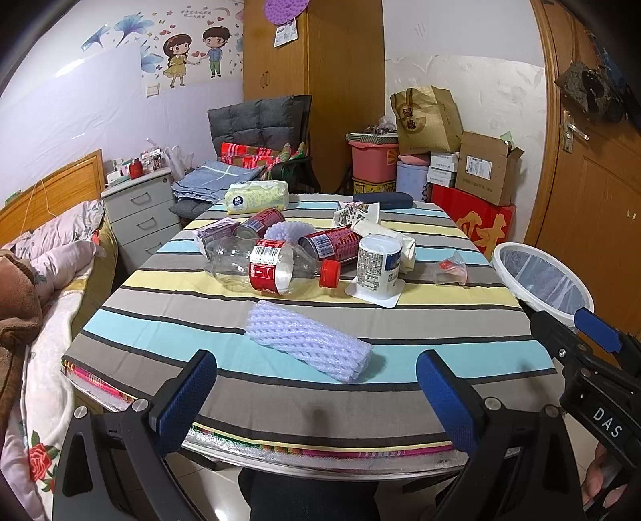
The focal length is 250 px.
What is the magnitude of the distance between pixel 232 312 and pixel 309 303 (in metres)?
0.09

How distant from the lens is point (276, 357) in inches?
8.22

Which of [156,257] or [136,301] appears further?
[156,257]

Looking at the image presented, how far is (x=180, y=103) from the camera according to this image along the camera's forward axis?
3.668 feet

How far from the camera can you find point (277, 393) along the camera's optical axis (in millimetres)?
179

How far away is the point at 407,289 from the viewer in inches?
11.39

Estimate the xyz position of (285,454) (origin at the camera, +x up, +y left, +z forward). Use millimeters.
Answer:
(-118, 22, 137)

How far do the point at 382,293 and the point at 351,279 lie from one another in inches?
2.09

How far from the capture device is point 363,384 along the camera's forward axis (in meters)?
0.18

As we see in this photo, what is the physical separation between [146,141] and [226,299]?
1.56 meters

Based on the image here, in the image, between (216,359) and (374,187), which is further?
(374,187)

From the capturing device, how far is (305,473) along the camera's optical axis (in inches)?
5.08

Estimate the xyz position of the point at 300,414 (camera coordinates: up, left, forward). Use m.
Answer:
(-0.098, 0.013, 0.163)

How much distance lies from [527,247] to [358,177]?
974 millimetres

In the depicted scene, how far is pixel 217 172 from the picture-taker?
92.1 cm

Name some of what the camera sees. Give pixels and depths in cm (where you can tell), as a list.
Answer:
- bench (400, 320): 24.5 cm
- white foam net sleeve (306, 341)

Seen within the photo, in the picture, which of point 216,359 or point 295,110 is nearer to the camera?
point 216,359

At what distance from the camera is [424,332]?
230mm
